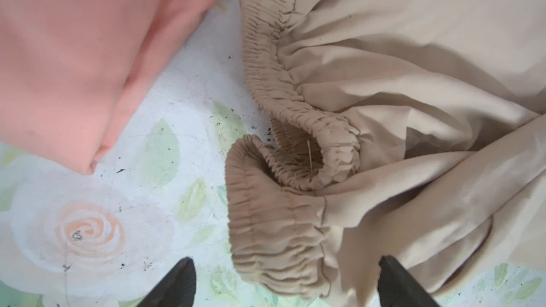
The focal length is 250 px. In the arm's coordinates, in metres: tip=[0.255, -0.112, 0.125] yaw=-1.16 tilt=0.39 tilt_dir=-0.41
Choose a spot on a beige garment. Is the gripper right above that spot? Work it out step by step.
Beige garment: at (445, 51)
Going straight down, the gripper lands at: (269, 229)
Error right in the image ≈ 0.171 m
Error up in the image ≈ 0.086 m
Image right, in the arm's axes = (cos(yaw), sin(yaw)) = (cos(-1.16), sin(-1.16)) = (0.399, -0.917)
Image up, in the arm's axes = (-sin(yaw), cos(yaw)) = (0.917, 0.399)
Move = error right * image right + error up * image up = 0.171 * (0.399, -0.917) + 0.086 * (0.917, 0.399) = (0.147, -0.122) m
Target = tip + move = (0.255, -0.112) + (0.147, -0.122) = (0.402, -0.234) m
Distance to move = sqrt(0.147^2 + (-0.122)^2) = 0.191 m
Lined up (within 0.02 m)? 0.191 >= 0.02, so no
